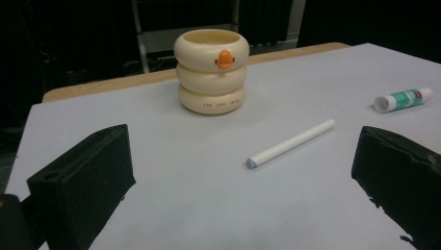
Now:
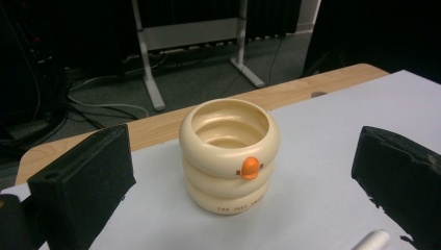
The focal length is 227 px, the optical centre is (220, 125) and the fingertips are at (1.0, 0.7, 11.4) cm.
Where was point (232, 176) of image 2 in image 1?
[212, 69]
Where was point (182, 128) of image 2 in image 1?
[175, 41]
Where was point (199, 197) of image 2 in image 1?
[188, 99]
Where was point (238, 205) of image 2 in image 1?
[219, 102]
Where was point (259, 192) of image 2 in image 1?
[236, 95]
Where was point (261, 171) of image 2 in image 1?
[235, 69]
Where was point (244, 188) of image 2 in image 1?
[223, 82]
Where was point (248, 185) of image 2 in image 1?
[225, 81]
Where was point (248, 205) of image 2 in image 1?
[226, 103]
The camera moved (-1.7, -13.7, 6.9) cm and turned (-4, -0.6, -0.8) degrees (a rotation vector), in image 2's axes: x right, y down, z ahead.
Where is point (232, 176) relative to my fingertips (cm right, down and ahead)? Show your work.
In image 1: (212, 69)
Lens distortion: small
With the camera's turn undone = (212, 69) rotated by (4, 0.6, 0.8) degrees = (215, 52)
Disparity in y = 52 − 176 = -124 px
Pixels from centre = 52 − 125 = -73 px
Depth = (focal length × move down − pixels from centre × move ahead) / disparity = (227 × (-13.7) − (-73) × 6.9) / (-124) = (-3109.9 − (-503.7)) / (-124) = -2606.2 / (-124) = 21.0 cm
Right of the camera = (x − centre x) × depth / focal length = (232 − 220) × 21.0 / 227 = 1.1 cm
Down from the camera = (y − centre y) × depth / focal length = (176 − 125) × 21.0 / 227 = 4.7 cm
From the fingertips = (right, down, depth) − fingertips = (1.1, 4.7, 21.0) − (1.0, 0.7, 11.4) = (0.1, 4.0, 9.6) cm
Between the fingers? no
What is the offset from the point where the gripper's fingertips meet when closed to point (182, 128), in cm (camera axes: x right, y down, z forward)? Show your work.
In image 1: (175, 41)
Lens distortion: small
With the camera's turn undone = (175, 41) rotated by (4, 0.6, 0.8) degrees = (178, 22)
Disparity in y = 22 − 128 = -106 px
Pixels from centre = 22 − 125 = -103 px
Depth = (focal length × move down − pixels from centre × move ahead) / disparity = (227 × (-13.7) − (-103) × 6.9) / (-106) = (-3109.9 − (-710.7)) / (-106) = -2399.2 / (-106) = 22.6 cm
Right of the camera = (x − centre x) × depth / focal length = (182 − 220) × 22.6 / 227 = -3.8 cm
Down from the camera = (y − centre y) × depth / focal length = (128 − 125) × 22.6 / 227 = 0.3 cm
From the fingertips = (right, down, depth) − fingertips = (-3.8, 0.3, 22.6) − (1.0, 0.7, 11.4) = (-4.8, -0.4, 11.2) cm
Between the fingers? no
